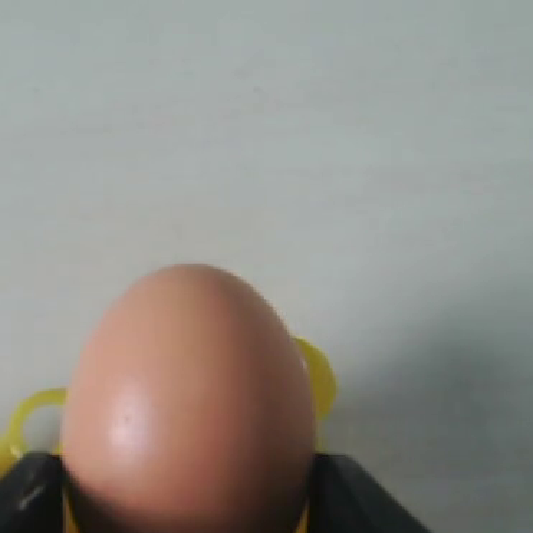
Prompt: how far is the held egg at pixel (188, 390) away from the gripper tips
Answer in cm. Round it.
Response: 3 centimeters from the fingertips.

